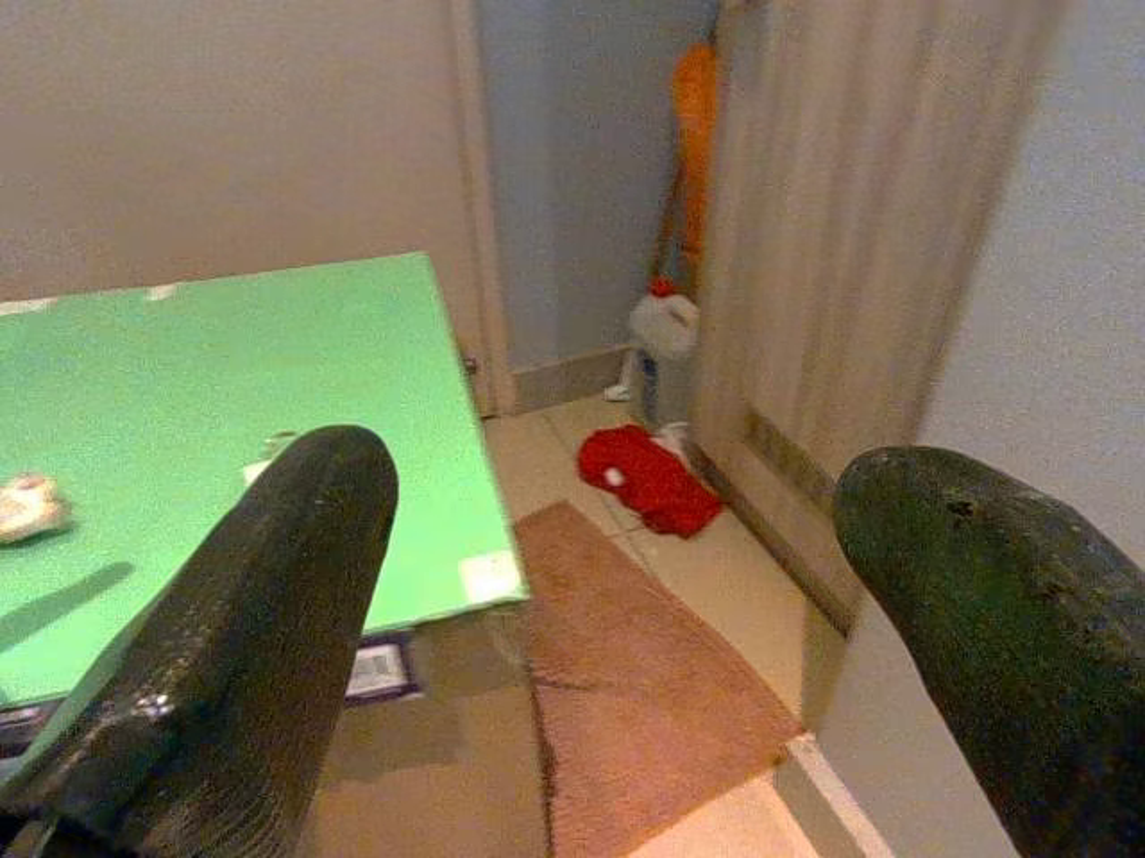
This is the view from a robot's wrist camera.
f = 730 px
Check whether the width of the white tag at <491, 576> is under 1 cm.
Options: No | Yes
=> No
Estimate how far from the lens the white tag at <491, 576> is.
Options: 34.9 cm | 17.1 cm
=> 34.9 cm
